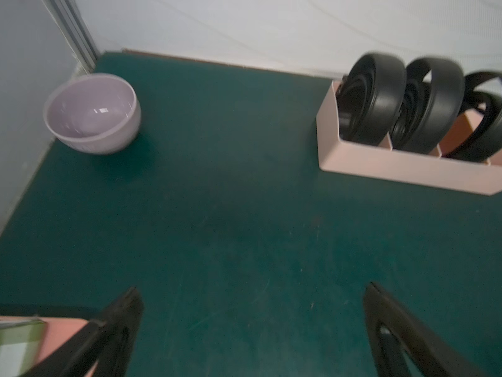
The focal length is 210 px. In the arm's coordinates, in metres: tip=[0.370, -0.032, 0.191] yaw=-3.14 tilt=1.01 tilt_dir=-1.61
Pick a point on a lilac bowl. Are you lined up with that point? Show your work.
Lilac bowl: pixel (93, 112)
Spot straight below the gripper: (236, 313)
Offset right in the image ≈ -0.236 m
Offset up in the image ≈ 0.261 m
Image right, in the arm's axes = (cos(yaw), sin(yaw)) = (cos(-3.14), sin(-3.14)) = (-1.000, -0.002)
Image up, in the arm's axes = (-sin(yaw), cos(yaw)) = (0.002, -1.000)
Move = offset right · image right + offset up · image up = -0.236 · (-1.000, -0.002) + 0.261 · (0.002, -1.000) = (0.237, -0.261) m
New position = tip + move = (0.370, -0.032) + (0.237, -0.261) = (0.607, -0.293) m
Length of the move = √(0.237² + (-0.261)²) = 0.353 m
Lined up (within 0.02 m)? 0.353 ≥ 0.02, so no
